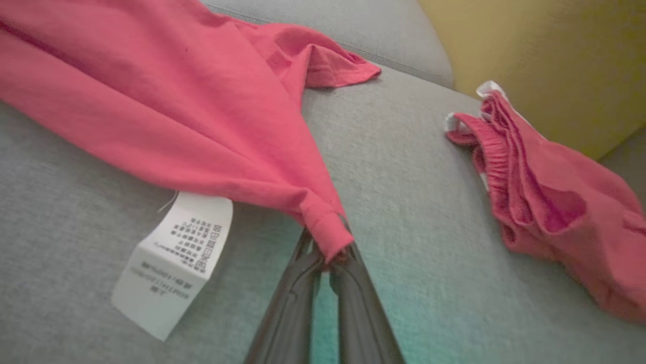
Q1. Please determine how far apart the spot at 405,188 and the spot at 260,154 are. Give it in cm. Return JSON.
A1. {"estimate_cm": 9.9}

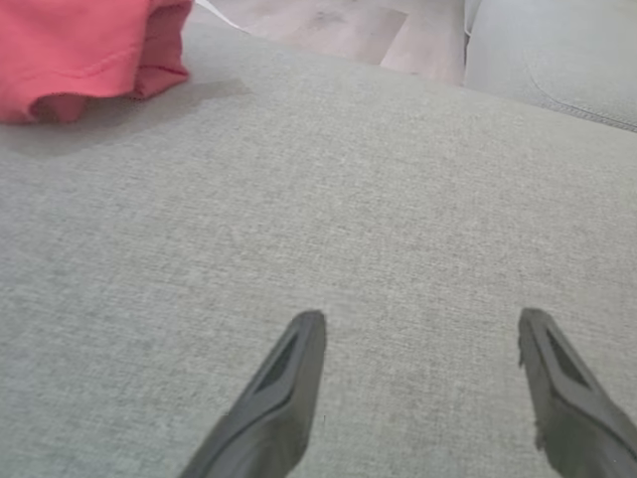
Q2. Please determine how far apart the spot at 336,35 and the spot at 169,66 are. Give it in cm. Return JSON.
A2. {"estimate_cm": 158.6}

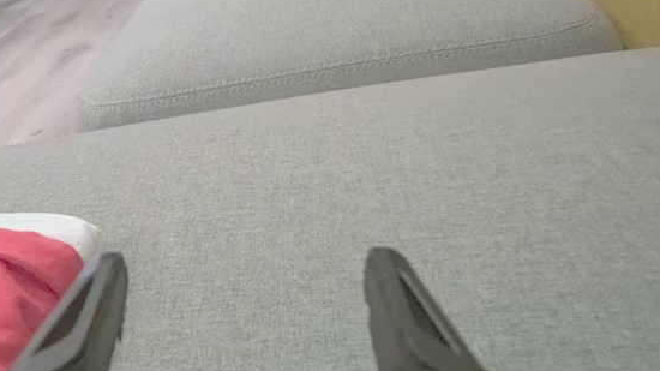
Q3. Please determine how far apart the spot at 397,106 and the spot at 389,6 are. Give it in cm. Return JSON.
A3. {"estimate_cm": 28.0}

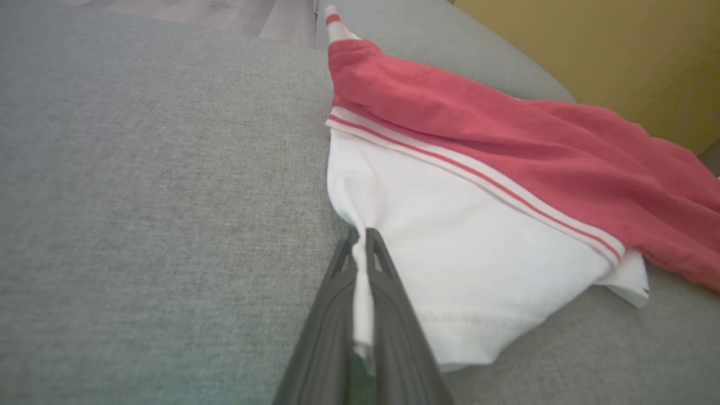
Q4. Please determine how far apart the spot at 230,116 and the spot at 190,161 are. Give it in cm. Return JSON.
A4. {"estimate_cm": 4.2}

